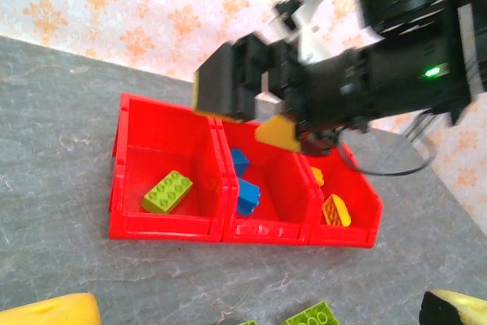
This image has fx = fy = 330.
### When handing tools across in bottom-to-top image order, which of the green brick at [310, 324] or the blue brick at [241, 163] passes over first?
(A) the blue brick (B) the green brick
(B)

### Is the statement 'the green lego at [167, 194] is to the right of the gripper, as the camera sees it' true or false?
(A) true (B) false
(B)

### If the gripper moved a little to the right in this view, would it get closer to the green lego at [167, 194]?
(A) yes (B) no
(B)

